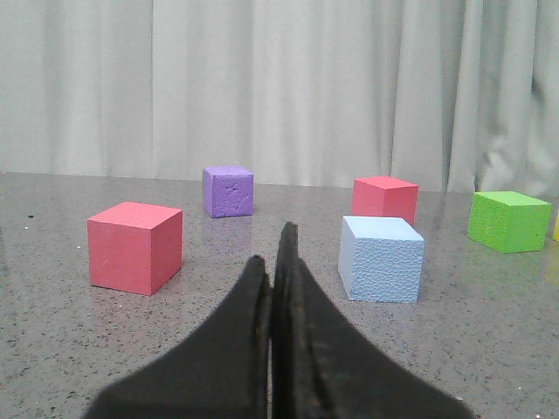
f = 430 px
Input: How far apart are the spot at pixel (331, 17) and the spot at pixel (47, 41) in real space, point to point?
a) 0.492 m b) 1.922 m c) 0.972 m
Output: a)
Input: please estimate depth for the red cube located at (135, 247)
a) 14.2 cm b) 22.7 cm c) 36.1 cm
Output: c)
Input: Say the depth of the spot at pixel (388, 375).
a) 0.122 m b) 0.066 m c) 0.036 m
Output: b)
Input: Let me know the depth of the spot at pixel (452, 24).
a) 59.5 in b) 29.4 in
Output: b)
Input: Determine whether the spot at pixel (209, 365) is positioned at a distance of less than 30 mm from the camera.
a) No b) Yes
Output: a)
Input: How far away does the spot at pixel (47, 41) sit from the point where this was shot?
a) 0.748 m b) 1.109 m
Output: a)
